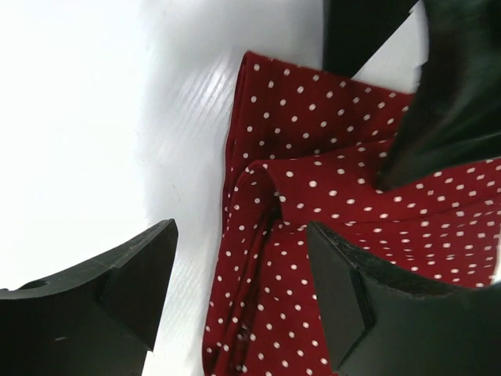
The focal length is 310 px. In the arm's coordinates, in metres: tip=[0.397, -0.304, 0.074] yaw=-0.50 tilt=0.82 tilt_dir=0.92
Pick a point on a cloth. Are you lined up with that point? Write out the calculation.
Cloth: at (293, 262)
Going straight down, the gripper lands at: (233, 214)
Gap right in the picture ≈ 0.040 m
Gap up in the picture ≈ -0.035 m
Picture right, in the arm's axes = (cos(yaw), sin(yaw)) = (cos(-0.50), sin(-0.50)) = (0.878, -0.479)
Picture up, in the arm's axes = (-sin(yaw), cos(yaw)) = (0.479, 0.878)
Move = gap right * picture right + gap up * picture up = 0.040 * (0.878, -0.479) + (-0.035) * (0.479, 0.878) = (0.018, -0.050) m
Goal = tip + move = (0.397, -0.304) + (0.018, -0.050) = (0.415, -0.354) m
Distance to move = sqrt(0.018^2 + (-0.050)^2) = 0.053 m
Lined up (within 0.02 m)? 0.053 >= 0.02, so no
